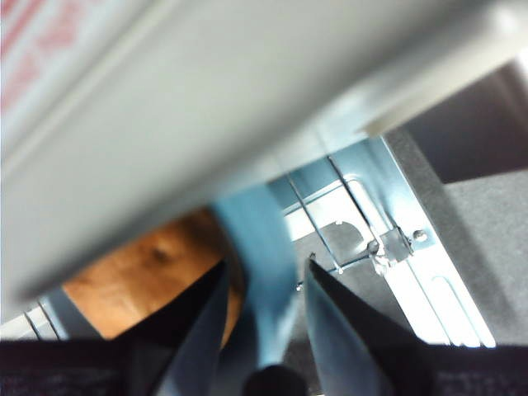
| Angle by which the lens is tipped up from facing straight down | 28 deg |
